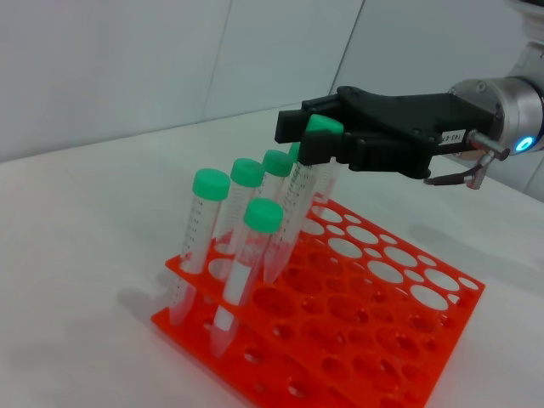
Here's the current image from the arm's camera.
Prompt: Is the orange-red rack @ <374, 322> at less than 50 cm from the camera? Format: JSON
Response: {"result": true}

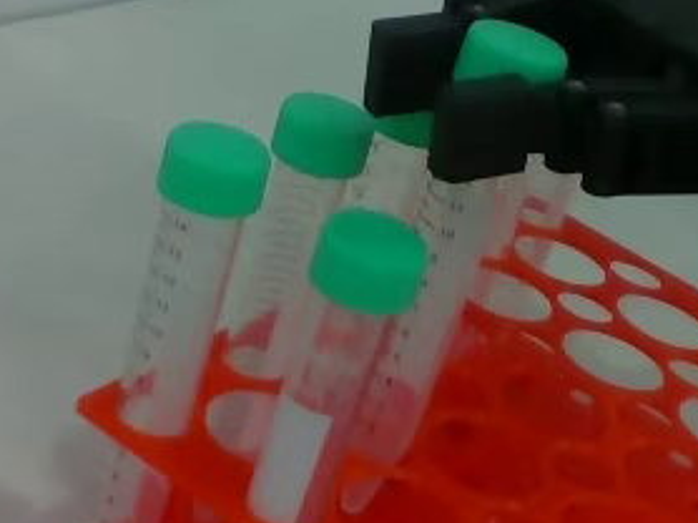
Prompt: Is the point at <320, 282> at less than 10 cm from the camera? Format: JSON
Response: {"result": false}

